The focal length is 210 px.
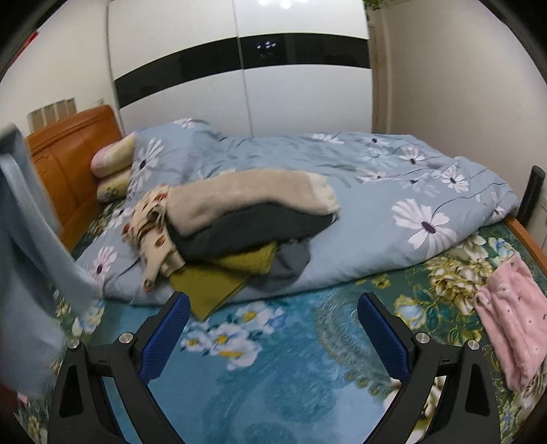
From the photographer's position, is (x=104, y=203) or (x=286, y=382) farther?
(x=104, y=203)

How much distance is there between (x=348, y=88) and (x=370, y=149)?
75.6cm

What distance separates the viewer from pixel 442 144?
4.967 ft

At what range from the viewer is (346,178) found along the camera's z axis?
0.714 metres

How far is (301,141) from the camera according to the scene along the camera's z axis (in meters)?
1.082

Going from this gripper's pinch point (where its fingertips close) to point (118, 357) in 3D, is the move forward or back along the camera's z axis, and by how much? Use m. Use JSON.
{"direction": "back", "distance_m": 0.077}

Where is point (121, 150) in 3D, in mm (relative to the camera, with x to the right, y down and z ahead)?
(-727, -397, 757)

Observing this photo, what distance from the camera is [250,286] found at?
1.335 ft

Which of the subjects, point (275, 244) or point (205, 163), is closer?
point (275, 244)

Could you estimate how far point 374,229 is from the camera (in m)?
0.476

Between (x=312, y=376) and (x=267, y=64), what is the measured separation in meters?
1.612

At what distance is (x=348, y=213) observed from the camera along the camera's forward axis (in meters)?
0.545

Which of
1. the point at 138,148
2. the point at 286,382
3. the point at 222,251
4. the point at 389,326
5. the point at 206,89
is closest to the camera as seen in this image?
the point at 389,326

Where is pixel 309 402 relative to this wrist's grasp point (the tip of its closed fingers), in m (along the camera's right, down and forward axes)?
(0.059, 0.236, 0.123)

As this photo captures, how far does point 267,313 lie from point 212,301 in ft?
0.377

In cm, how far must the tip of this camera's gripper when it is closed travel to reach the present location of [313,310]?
29.9

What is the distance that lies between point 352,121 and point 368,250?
1.413 meters

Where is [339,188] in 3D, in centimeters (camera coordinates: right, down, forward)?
(22.3, -14.7, 65.8)

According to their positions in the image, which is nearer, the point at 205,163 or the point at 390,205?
the point at 390,205

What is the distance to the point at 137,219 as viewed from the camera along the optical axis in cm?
44.4

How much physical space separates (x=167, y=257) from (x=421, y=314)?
545 millimetres

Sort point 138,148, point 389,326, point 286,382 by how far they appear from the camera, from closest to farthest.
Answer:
1. point 389,326
2. point 286,382
3. point 138,148

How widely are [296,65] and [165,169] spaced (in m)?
1.154

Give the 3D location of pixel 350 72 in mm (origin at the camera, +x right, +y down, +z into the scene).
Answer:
(578, -1195, 1137)

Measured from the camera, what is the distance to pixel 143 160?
28.71 inches

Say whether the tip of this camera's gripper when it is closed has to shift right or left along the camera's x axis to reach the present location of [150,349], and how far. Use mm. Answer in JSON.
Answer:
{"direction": "left", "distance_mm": 51}

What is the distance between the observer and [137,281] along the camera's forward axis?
0.410 metres
